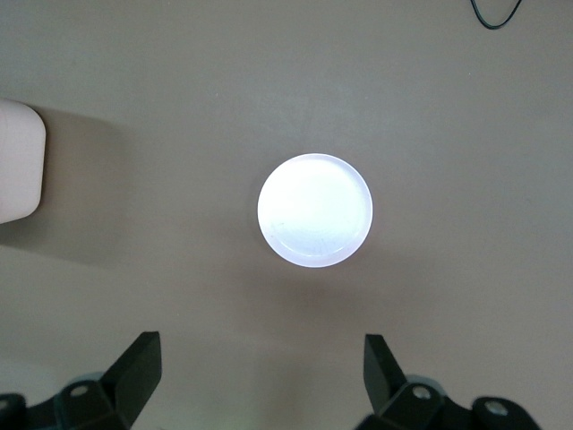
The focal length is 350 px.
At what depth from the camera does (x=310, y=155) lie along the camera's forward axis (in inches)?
21.60

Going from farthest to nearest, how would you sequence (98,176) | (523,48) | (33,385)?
(33,385) → (98,176) → (523,48)

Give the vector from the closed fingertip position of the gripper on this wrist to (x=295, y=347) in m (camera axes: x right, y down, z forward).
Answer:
(0.023, 0.173, 0.452)

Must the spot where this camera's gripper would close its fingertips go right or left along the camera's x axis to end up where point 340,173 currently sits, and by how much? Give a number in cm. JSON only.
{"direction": "right", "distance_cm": 9.3}

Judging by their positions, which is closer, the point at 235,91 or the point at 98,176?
the point at 235,91

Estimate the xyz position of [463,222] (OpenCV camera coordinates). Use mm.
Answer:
(284, 10, 561)

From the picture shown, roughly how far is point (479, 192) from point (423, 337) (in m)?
0.261

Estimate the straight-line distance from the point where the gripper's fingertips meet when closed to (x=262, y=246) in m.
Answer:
0.433

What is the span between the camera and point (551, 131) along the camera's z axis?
531 mm

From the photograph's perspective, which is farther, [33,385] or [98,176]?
[33,385]

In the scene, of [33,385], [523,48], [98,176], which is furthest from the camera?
[33,385]

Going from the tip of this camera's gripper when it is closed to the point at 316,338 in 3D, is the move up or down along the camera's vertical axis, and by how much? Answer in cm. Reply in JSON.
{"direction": "down", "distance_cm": 15.5}

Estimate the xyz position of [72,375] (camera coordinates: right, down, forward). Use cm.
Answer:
(-41.9, 30.7, 66.2)

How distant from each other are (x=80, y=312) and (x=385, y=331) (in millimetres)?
559

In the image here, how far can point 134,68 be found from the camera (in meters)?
0.571

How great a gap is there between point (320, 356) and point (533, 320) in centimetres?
36.2

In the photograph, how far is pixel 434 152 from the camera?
0.550 m

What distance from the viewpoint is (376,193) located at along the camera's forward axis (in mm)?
566

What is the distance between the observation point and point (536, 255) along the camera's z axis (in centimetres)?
55.9

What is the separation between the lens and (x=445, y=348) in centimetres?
59.3

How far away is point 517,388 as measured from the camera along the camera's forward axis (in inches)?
23.31

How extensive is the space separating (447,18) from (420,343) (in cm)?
52.6

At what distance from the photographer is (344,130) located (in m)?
0.557

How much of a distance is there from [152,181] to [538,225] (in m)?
0.642

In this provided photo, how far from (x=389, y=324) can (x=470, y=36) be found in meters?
0.478

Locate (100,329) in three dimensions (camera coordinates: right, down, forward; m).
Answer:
(-0.352, 0.211, 0.644)
